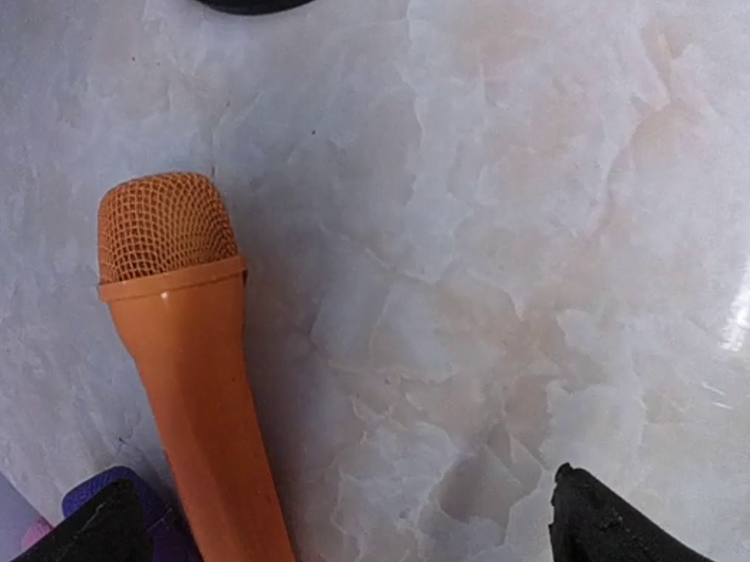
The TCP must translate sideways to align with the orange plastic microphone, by 4.9 cm left.
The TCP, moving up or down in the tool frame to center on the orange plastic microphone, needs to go 2.6 cm up.
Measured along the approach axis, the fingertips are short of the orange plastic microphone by 5.9 cm.
